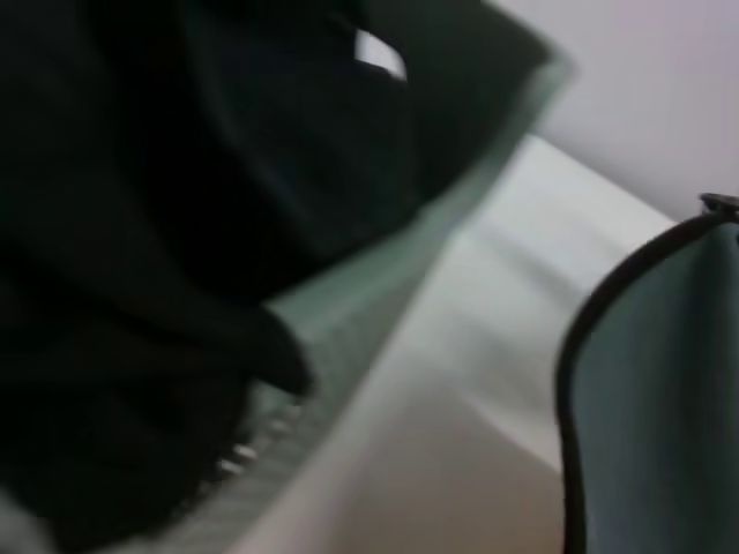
Q: Distance of point (x=424, y=418) from camera < 0.3 m?
A: no
Q: What is the Euclidean distance between point (x=424, y=418) and point (x=509, y=469) (m)?
A: 0.060
Q: How much depth separates point (x=365, y=447) from point (x=639, y=231) (m)?
A: 0.357
Q: How far does the camera sit from point (x=632, y=121) (m)?
A: 0.826
Q: depth from camera for point (x=661, y=149)
Use m.
A: 0.825
Q: If you measured from the camera, how much farther would point (x=636, y=148) be than point (x=509, y=469) (m)?
A: 0.399
Q: So how far is point (x=636, y=148) from point (x=632, y=121) (m)?
A: 0.032
